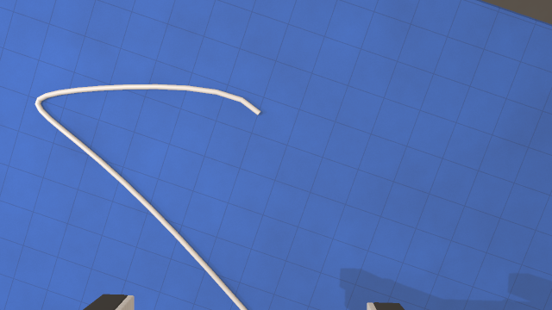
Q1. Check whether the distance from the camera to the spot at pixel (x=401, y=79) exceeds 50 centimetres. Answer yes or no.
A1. no

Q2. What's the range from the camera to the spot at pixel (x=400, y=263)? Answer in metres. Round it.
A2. roughly 0.28 metres

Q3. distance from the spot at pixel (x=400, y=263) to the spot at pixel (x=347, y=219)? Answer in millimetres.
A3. roughly 51 millimetres

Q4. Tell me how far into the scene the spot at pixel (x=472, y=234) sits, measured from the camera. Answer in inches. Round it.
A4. roughly 11 inches

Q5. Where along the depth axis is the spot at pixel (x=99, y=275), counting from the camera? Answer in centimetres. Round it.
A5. roughly 29 centimetres

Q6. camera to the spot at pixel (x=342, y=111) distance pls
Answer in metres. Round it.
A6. roughly 0.28 metres

